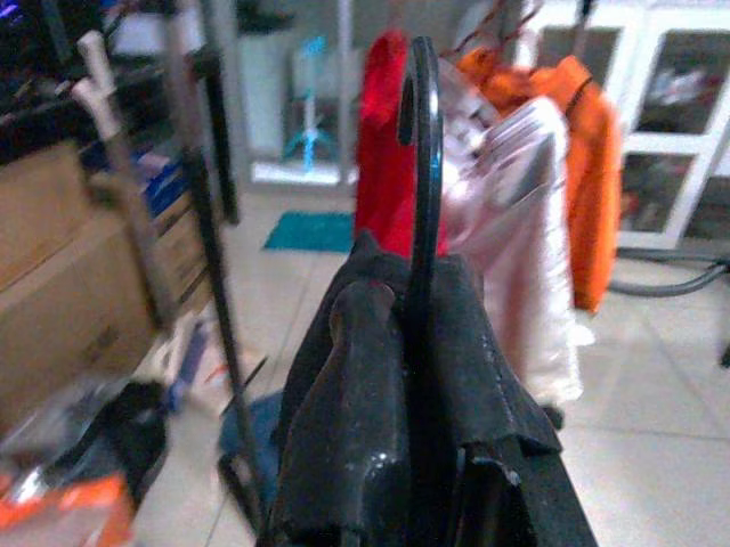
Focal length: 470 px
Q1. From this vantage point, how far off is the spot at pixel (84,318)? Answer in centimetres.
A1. 92.2 cm

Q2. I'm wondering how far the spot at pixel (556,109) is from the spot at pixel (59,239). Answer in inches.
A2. 36.8 in

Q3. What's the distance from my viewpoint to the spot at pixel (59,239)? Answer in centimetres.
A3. 92.2 cm

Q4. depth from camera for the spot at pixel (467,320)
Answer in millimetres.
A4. 74 mm

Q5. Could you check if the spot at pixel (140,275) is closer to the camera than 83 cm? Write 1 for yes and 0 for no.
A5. 0

